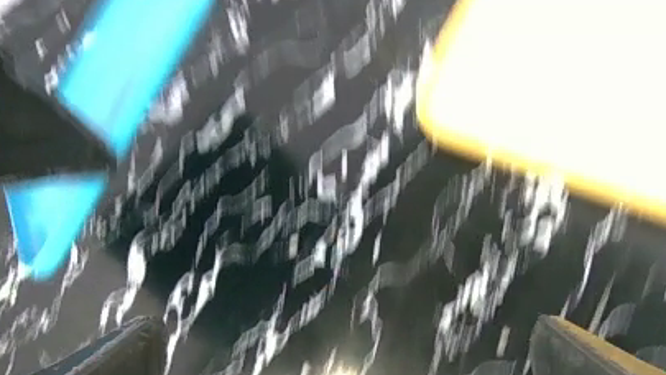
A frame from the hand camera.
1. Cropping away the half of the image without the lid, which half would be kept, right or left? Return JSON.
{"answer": "left"}
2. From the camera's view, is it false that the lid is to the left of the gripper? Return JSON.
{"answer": "no"}
